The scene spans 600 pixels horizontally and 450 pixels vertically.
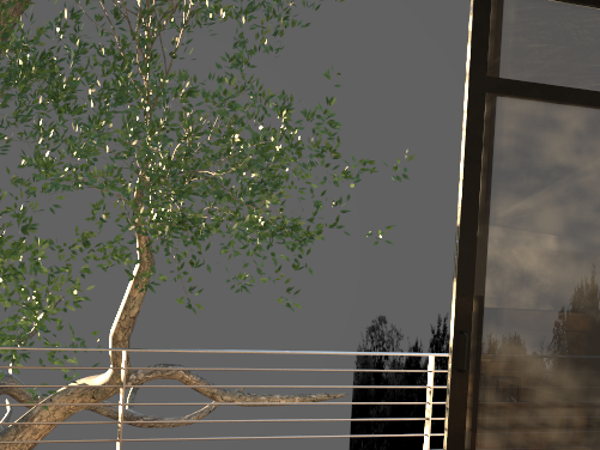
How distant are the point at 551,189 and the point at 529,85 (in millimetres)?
451

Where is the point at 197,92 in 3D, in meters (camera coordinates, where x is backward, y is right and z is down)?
(-7.94, -0.78, -1.00)

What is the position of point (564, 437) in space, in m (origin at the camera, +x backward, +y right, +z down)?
(-4.59, 1.13, 0.91)

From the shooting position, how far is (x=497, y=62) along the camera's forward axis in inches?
174

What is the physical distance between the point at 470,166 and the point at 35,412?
8.00 meters

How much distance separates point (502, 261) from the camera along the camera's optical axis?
4.44 metres

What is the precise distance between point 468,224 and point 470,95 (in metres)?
0.53

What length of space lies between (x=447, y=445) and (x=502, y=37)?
1693 mm

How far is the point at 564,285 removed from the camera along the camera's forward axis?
4579mm

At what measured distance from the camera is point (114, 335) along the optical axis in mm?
10154

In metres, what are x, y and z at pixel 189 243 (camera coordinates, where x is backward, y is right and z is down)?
(-7.10, -0.74, 0.12)

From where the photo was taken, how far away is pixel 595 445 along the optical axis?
4663 millimetres

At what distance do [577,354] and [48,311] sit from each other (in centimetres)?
458

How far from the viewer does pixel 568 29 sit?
4.56 meters

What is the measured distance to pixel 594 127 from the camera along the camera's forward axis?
15.2 feet

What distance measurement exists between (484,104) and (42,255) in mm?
4108

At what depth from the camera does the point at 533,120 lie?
4495 mm

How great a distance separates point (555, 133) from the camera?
4.54m
